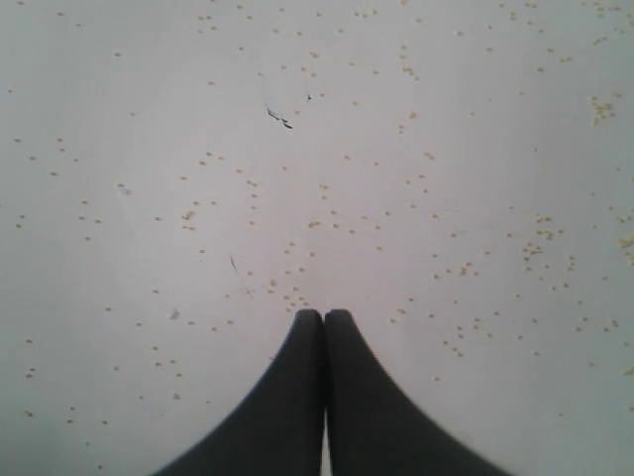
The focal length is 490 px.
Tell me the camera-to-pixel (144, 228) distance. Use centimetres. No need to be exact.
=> 23 cm
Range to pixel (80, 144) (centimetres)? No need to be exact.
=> 23 cm
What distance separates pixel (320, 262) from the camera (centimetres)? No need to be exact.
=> 22 cm
